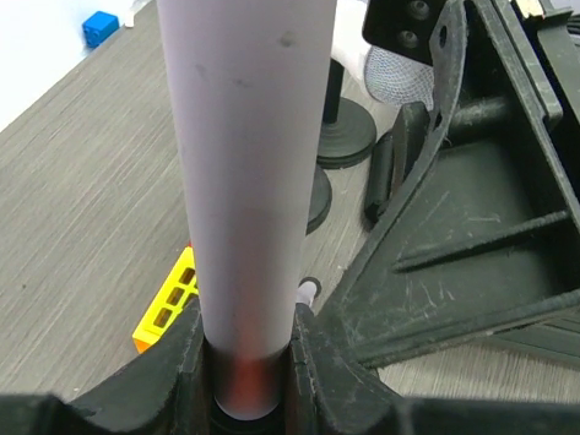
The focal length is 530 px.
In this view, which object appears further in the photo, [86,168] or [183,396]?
[86,168]

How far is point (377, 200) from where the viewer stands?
1.729 feet

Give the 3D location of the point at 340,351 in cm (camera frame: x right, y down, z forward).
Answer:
(1.0, 2.6, 10.4)

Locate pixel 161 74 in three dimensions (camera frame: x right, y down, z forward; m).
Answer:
(-0.163, -0.180, 0.667)

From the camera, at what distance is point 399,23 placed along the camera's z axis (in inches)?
9.17

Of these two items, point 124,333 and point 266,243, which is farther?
point 124,333

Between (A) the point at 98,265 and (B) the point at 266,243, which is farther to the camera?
(A) the point at 98,265

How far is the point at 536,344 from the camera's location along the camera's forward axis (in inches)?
16.82

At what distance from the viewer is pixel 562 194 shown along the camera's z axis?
14.7cm

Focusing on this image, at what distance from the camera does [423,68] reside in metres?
0.264

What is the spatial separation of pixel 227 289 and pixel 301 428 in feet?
0.098

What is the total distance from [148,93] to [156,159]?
4.58 inches

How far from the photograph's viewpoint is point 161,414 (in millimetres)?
70

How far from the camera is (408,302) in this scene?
5.84 inches

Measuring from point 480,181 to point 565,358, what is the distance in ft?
1.111

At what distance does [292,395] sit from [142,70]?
0.632 metres

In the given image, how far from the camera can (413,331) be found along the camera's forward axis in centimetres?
14.5
